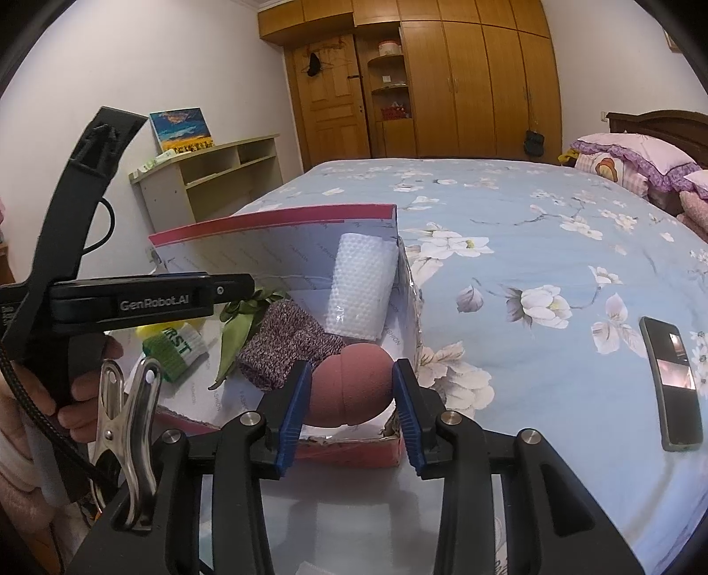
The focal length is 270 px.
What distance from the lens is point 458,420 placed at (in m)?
0.075

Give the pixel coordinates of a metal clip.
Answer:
[132, 406]

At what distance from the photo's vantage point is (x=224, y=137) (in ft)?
5.708

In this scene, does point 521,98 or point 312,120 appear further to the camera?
point 312,120

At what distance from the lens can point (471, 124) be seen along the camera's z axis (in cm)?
209.4

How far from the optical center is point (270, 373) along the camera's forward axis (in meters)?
0.156

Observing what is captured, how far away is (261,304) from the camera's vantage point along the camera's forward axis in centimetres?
22.2

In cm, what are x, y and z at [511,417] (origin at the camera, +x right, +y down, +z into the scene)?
(10.0, 7.7, 14.0)

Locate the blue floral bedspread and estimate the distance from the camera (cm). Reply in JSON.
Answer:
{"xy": [531, 230], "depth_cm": 36.5}

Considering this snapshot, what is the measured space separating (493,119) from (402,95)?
3.450 ft

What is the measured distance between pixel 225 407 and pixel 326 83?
11.596 feet

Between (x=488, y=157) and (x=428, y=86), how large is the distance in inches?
36.81

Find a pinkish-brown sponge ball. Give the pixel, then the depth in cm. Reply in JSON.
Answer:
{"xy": [351, 385], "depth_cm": 11.3}

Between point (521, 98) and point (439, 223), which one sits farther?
point (521, 98)

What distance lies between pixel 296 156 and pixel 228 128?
4.541ft

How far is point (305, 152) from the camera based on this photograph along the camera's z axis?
3131 millimetres

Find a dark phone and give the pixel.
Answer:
(677, 380)

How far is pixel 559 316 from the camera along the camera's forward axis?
0.634 feet

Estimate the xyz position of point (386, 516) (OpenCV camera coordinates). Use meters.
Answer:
(0.018, 0.120, 0.112)

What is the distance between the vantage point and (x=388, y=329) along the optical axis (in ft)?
0.718

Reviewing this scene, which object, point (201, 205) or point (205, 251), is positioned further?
point (201, 205)
